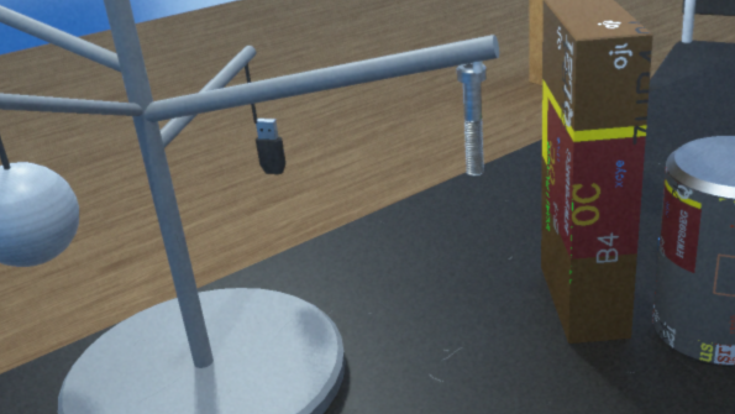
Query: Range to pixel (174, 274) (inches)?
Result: 17.2 in.
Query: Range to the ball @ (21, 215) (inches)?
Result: 17.1 in.
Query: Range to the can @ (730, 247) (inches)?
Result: 15.8 in.
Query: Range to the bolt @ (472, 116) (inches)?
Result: 13.8 in.
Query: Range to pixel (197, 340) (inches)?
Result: 18.0 in.
